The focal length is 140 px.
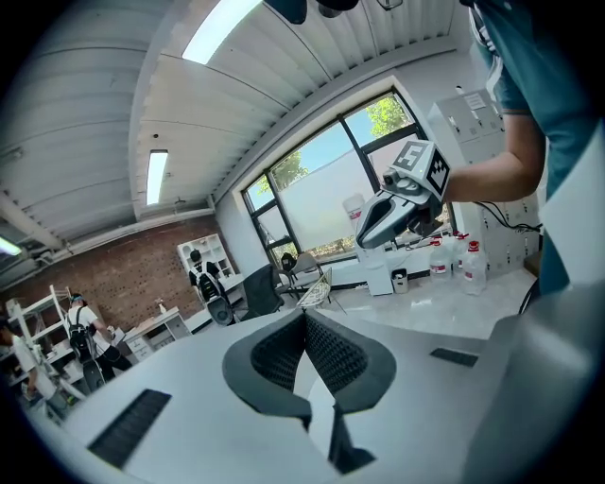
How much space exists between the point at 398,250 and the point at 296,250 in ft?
7.743

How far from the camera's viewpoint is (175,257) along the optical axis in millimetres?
3147

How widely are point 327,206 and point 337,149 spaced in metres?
1.200

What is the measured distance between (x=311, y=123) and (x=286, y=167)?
1.206 m

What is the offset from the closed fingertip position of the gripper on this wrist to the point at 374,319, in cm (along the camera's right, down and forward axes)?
(99.1, 109.8, 162.8)

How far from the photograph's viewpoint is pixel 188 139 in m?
1.694

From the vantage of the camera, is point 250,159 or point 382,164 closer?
point 382,164

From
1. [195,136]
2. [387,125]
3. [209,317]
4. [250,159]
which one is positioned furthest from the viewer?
[209,317]

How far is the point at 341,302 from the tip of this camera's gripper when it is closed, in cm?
274.8

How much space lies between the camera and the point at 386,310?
180.1cm

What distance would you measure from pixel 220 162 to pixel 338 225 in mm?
3053

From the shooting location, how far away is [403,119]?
5.957 ft

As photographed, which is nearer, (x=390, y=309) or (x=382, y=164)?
(x=390, y=309)

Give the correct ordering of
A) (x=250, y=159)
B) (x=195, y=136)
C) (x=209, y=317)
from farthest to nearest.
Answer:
(x=209, y=317) > (x=250, y=159) > (x=195, y=136)

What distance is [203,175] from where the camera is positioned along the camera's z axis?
2.877 metres

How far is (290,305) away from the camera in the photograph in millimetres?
3084

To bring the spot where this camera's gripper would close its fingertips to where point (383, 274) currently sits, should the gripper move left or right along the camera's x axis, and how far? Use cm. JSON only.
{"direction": "right", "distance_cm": 125.5}

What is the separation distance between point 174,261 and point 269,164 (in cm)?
365.7

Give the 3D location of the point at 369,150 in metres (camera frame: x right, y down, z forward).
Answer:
(1.210, -1.639, 2.277)

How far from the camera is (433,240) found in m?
1.777

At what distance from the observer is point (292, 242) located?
3.741 metres

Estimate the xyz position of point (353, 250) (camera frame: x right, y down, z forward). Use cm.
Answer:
(109.3, 25.3, 307.9)

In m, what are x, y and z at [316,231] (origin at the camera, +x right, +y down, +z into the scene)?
(0.288, -0.180, 3.356)

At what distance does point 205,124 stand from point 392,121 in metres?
3.208

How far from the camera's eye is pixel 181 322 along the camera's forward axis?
8.274ft

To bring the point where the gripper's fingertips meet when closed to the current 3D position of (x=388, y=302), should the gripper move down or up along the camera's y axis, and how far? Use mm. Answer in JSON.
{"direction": "down", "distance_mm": 951}

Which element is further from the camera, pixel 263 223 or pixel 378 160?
pixel 263 223
